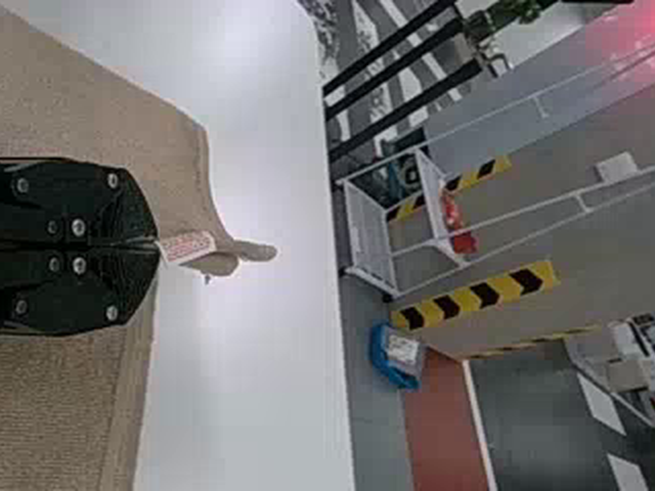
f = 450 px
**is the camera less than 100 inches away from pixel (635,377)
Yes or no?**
No

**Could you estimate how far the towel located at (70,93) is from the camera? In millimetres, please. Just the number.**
316

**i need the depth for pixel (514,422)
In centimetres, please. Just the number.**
326.4

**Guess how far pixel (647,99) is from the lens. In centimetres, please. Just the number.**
193.4

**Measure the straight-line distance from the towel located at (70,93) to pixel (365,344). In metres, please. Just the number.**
1.853

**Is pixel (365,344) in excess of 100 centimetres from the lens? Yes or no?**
Yes

